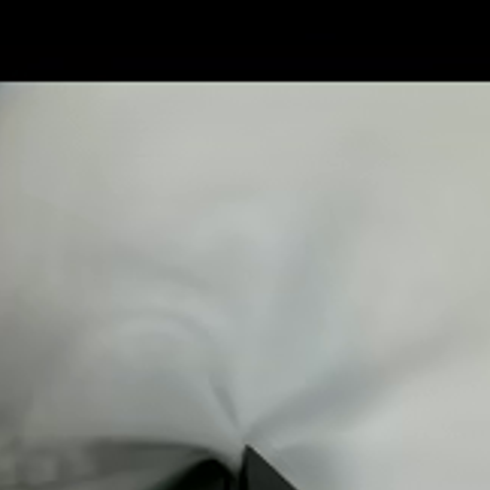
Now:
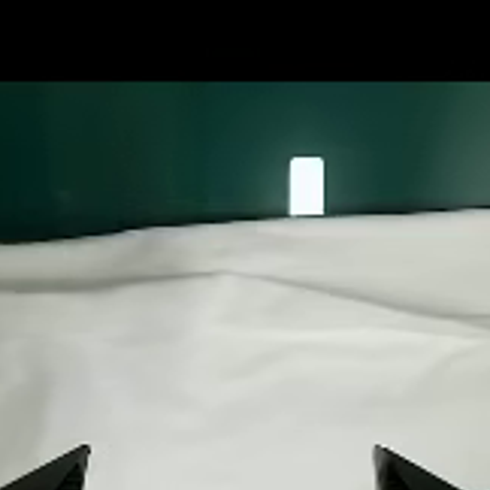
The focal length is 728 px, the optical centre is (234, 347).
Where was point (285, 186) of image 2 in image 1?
out of view
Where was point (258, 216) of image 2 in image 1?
out of view
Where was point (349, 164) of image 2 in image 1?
out of view
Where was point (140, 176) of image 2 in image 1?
out of view
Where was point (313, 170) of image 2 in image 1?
out of view
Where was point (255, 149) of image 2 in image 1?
out of view
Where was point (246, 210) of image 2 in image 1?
out of view
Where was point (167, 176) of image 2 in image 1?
out of view
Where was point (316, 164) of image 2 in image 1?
out of view
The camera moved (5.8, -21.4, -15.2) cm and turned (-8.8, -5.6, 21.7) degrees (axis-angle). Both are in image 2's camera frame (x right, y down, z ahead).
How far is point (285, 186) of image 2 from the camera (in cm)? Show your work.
Match in image 1: out of view, so can't triangulate
Estimated depth ≈ 33.8 cm
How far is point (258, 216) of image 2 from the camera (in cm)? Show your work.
Match in image 1: out of view, so can't triangulate
Estimated depth ≈ 33.3 cm
